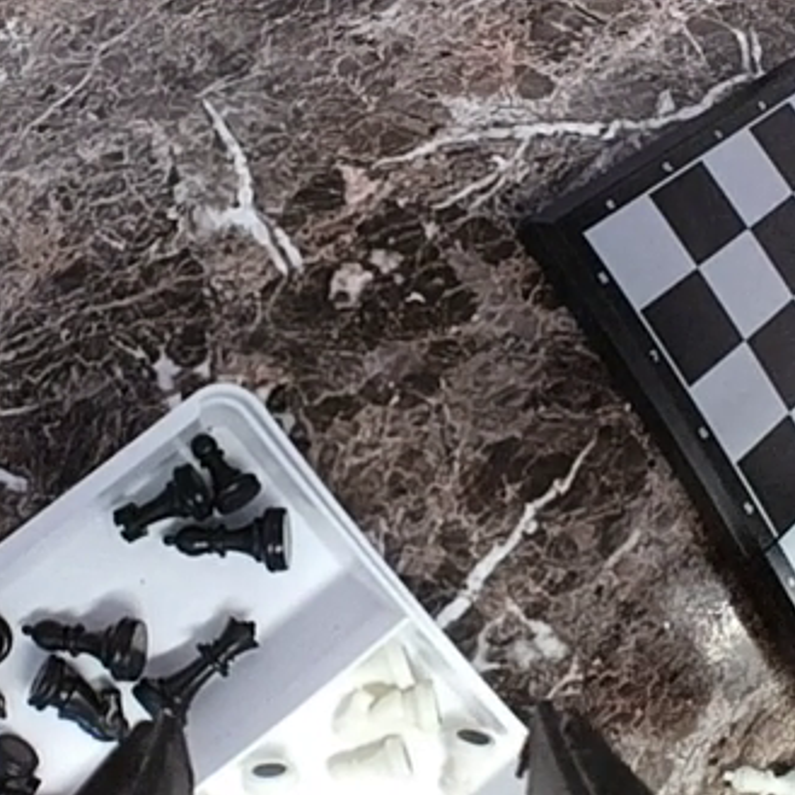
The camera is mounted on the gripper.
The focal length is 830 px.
Question: How far does the camera sit from the white pawn at pixel (378, 759)?
Answer: roughly 22 cm

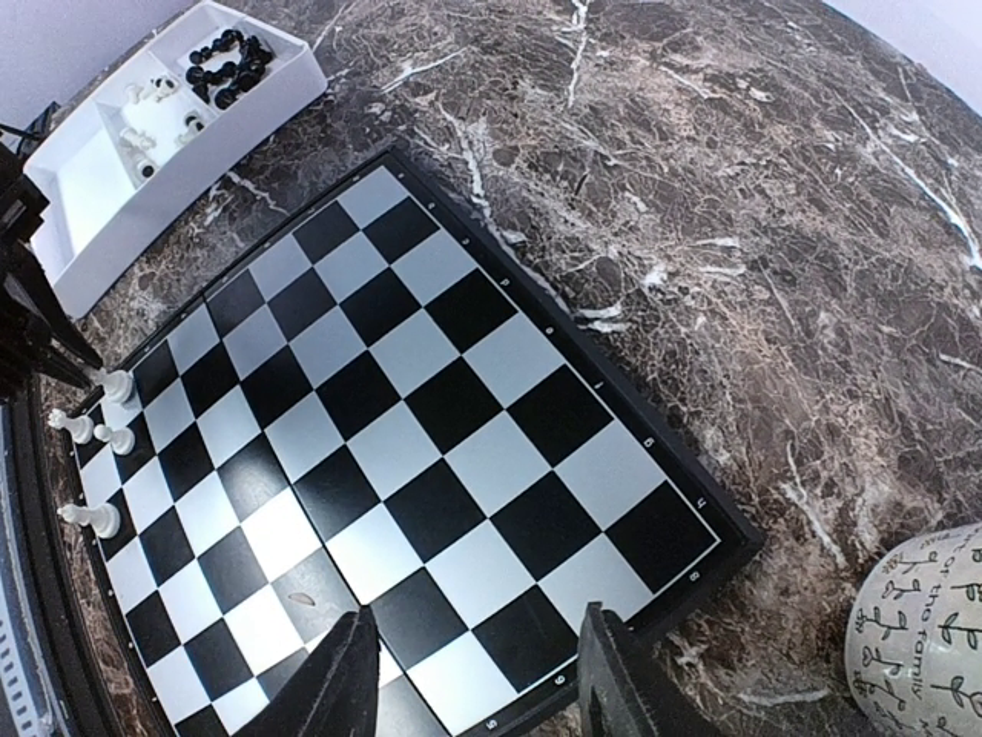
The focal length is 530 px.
Question: How far does the camera sit from the white pawn at pixel (80, 426)?
Answer: roughly 25 cm

